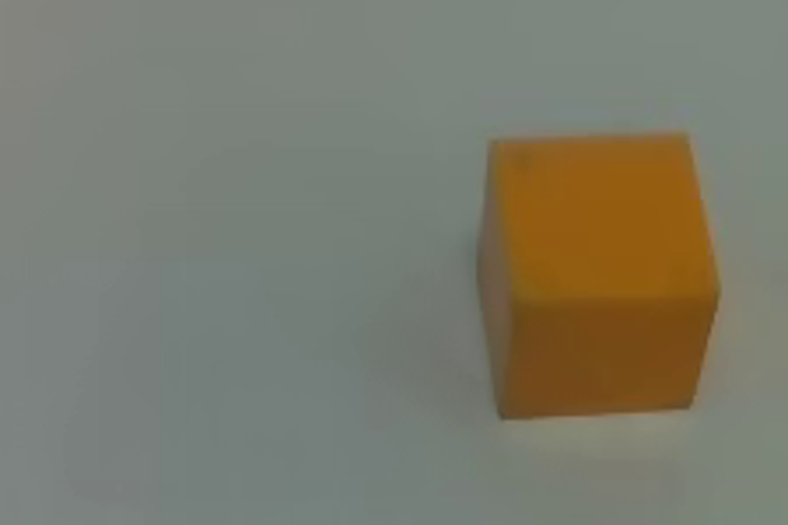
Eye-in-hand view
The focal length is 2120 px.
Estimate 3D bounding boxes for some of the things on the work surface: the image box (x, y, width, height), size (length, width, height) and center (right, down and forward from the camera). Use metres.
- orange cube: [480, 133, 238, 287], [0.042, 0.042, 0.037], [0.038, 0.005, 0.417] m

